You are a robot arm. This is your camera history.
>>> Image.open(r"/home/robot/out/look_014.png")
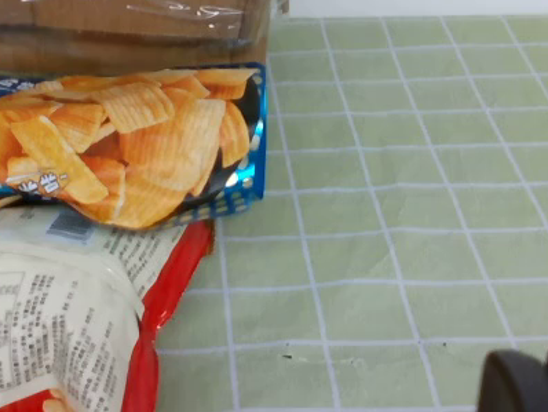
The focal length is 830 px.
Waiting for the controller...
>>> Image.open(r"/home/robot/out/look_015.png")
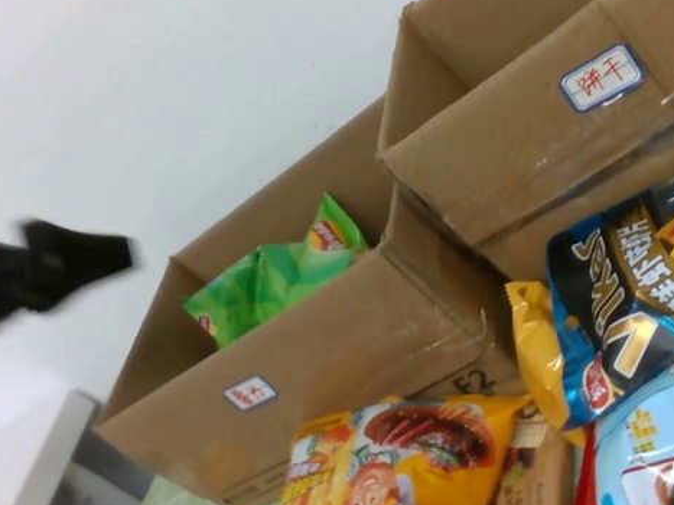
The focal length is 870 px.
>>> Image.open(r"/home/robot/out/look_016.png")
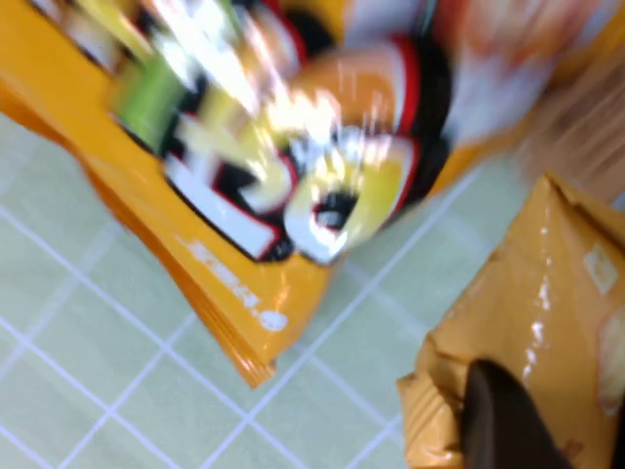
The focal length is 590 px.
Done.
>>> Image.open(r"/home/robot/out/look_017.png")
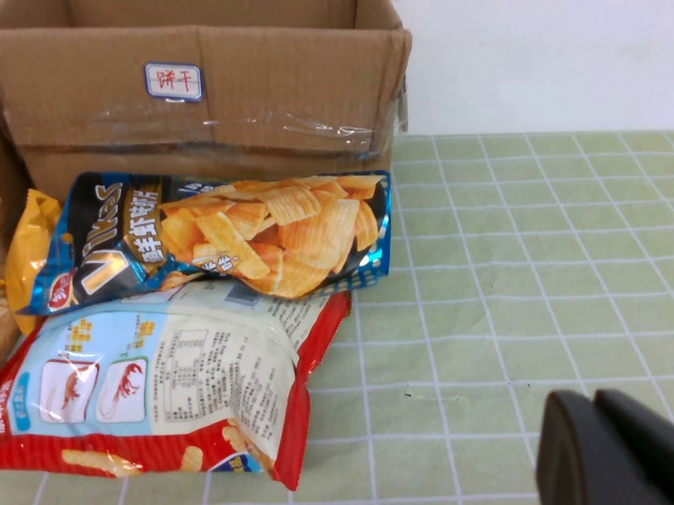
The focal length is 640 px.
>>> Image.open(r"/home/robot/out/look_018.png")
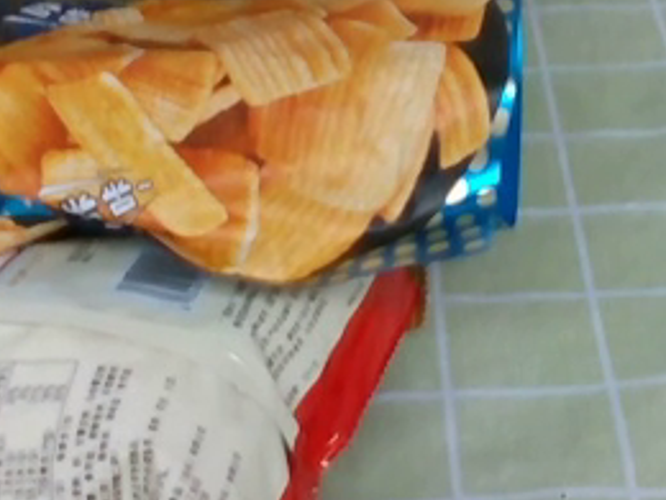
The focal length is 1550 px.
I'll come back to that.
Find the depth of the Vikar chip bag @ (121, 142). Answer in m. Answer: 0.401
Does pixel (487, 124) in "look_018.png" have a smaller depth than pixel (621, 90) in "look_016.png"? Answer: Nope.
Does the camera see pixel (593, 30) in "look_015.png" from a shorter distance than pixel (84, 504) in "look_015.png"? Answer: Yep.
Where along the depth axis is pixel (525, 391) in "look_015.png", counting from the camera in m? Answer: 0.561
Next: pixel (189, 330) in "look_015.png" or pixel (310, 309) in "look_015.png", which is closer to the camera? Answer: pixel (310, 309) in "look_015.png"
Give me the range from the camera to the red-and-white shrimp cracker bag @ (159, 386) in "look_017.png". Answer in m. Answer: 0.367
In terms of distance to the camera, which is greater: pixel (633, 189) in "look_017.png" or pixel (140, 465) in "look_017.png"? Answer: pixel (633, 189) in "look_017.png"
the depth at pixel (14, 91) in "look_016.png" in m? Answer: 0.178
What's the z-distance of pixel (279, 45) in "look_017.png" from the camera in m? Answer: 0.428
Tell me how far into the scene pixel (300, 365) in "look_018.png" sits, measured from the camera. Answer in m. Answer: 0.417
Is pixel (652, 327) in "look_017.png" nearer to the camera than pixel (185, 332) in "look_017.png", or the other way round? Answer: pixel (185, 332) in "look_017.png"
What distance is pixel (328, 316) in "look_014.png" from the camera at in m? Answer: 0.466
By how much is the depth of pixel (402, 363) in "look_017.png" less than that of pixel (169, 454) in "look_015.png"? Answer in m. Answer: 0.225
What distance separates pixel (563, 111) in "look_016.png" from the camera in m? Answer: 0.218
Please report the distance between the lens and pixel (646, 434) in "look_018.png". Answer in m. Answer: 0.461
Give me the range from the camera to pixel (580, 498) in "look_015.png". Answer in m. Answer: 0.437
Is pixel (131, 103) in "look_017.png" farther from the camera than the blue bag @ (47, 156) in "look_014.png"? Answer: Yep.
